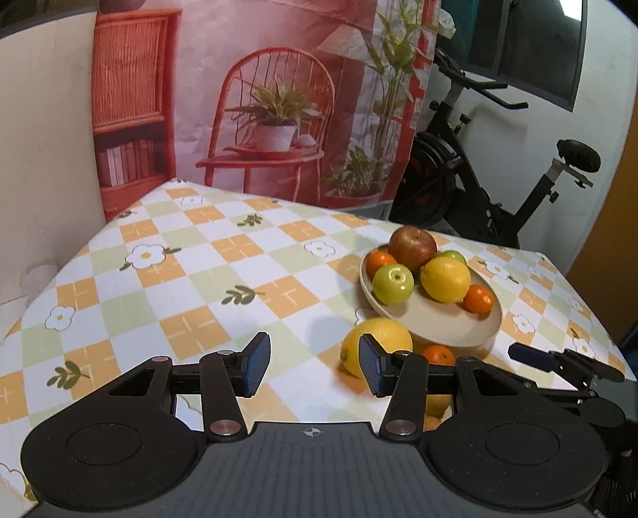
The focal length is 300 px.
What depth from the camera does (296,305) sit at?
32.5 centimetres

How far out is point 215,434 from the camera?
0.192 ft

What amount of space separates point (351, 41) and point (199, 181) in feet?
2.243

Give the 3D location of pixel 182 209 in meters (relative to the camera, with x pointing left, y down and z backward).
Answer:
(0.218, -0.100, -0.459)

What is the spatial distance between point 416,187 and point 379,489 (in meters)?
1.503

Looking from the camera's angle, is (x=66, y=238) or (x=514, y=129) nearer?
(x=66, y=238)

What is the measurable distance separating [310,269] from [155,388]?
0.314m

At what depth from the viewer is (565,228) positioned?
1060 mm

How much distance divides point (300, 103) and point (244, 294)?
750 millimetres

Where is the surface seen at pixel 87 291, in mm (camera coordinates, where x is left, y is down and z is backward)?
(263, 25, -276)

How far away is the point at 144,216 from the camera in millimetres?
424

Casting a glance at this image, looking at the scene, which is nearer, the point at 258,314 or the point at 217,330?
the point at 217,330

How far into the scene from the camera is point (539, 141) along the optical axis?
3.377 ft

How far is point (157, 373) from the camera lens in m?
0.083

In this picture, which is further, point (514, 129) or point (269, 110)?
point (514, 129)

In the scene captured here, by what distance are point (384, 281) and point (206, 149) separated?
666 mm

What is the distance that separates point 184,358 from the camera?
0.244 m

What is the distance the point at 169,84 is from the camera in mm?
569

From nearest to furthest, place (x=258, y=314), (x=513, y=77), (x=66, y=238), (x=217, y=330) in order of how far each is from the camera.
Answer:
(x=217, y=330), (x=258, y=314), (x=66, y=238), (x=513, y=77)

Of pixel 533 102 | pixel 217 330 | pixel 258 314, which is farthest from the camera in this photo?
pixel 533 102

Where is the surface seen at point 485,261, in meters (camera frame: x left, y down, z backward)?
(-0.316, -0.014, -0.482)

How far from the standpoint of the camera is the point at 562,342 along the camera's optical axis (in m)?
0.326

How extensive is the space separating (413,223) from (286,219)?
1158 millimetres
